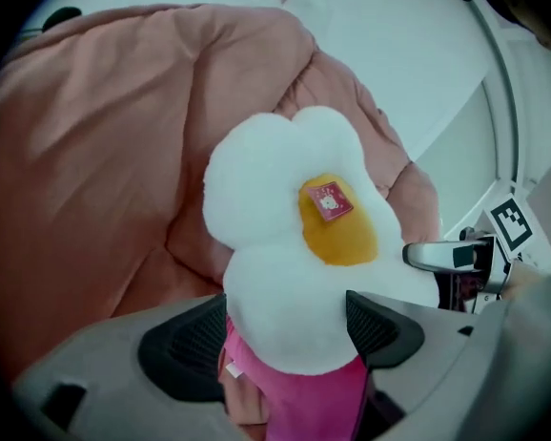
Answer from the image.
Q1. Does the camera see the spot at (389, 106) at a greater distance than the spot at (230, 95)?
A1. yes

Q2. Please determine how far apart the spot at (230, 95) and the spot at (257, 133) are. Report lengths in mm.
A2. 56

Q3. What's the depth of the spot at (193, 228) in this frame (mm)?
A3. 149

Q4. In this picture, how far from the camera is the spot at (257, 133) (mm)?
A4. 136

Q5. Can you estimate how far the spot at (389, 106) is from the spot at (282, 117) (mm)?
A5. 816

